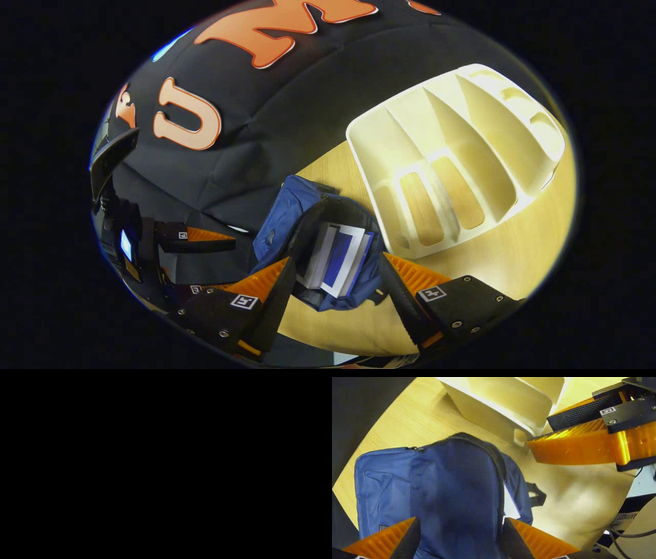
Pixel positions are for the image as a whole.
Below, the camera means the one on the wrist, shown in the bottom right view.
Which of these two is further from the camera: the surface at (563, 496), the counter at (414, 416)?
the counter at (414, 416)

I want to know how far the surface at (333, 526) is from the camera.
16.7 inches

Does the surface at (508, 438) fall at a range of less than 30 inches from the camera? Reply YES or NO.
YES

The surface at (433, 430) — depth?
17.8 inches

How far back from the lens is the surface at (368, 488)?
12.5 inches

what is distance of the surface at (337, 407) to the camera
10.6 inches

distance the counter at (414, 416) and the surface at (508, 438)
12.3 inches

